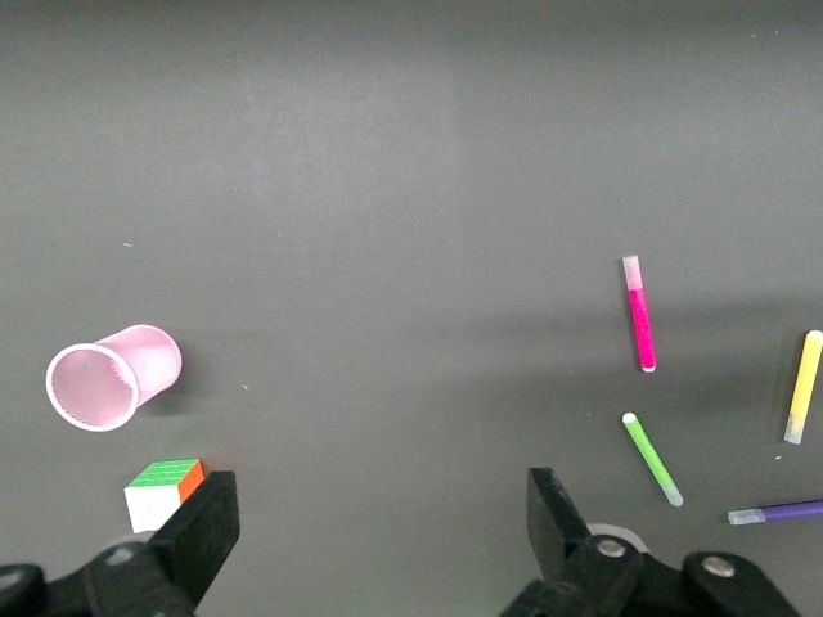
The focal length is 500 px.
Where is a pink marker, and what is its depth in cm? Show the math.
Position in the image: (647, 356)
Endpoints: (630, 255), (650, 372)
Span in pixels = √((650 − 630)² + (372 − 255)²) = 119 px
Real span ≈ 13.2 cm
Distance = focal length × real span ÷ span in pixels = 500 × 13.2 ÷ 119 = 55.5 cm
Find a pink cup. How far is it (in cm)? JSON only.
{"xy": [98, 382], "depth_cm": 52.3}
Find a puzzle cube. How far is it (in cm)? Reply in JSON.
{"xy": [156, 494], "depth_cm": 54.6}
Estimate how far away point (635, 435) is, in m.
0.563
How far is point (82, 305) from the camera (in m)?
0.563
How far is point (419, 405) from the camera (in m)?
0.576
